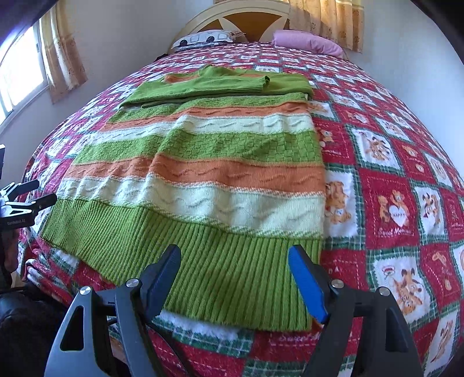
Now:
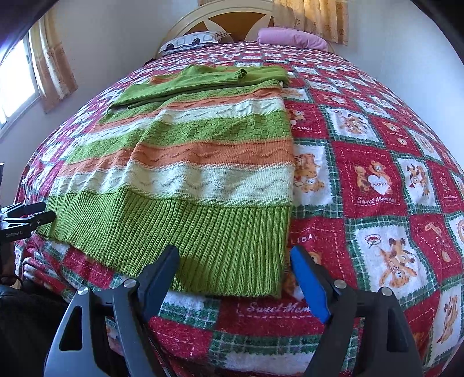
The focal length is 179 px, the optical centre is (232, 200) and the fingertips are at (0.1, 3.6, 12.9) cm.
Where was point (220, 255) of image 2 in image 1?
[254, 289]
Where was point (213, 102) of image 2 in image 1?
[238, 112]
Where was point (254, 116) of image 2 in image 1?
[285, 135]
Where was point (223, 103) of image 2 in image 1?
[250, 115]
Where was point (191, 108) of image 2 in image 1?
[215, 117]
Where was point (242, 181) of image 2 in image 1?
[275, 209]
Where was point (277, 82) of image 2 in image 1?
[304, 95]
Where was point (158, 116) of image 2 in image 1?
[178, 123]
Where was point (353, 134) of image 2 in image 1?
[378, 161]
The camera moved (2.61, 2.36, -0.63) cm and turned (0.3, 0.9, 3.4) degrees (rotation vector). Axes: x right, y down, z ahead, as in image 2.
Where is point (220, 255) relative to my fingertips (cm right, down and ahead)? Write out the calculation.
Match in image 1: (254, 289)
Lens distortion: too large to triangulate
Estimated depth ~ 11.9 cm
Right of the camera = (x - centre x) * depth / focal length = (220 - 232) * 11.9 / 179 = -0.8 cm
Down from the camera = (y - centre y) * depth / focal length = (255 - 200) * 11.9 / 179 = 3.7 cm
From the fingertips = (right, down, depth) - fingertips = (-0.8, 3.7, 11.9) - (0.1, 3.6, 12.9) = (-0.9, 0.1, -1.0) cm
Between the fingers? yes
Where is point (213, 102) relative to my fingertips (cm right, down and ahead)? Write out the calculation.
Match in image 1: (238, 112)
Lens distortion: too large to triangulate
Estimated depth ~ 24.3 cm
Right of the camera ~ -2.9 cm
Down from the camera ~ -15.0 cm
From the fingertips = (right, down, depth) - fingertips = (-2.9, -15.0, 24.3) - (0.1, 3.6, 12.9) = (-3.0, -18.6, 11.4) cm
Between the fingers? no
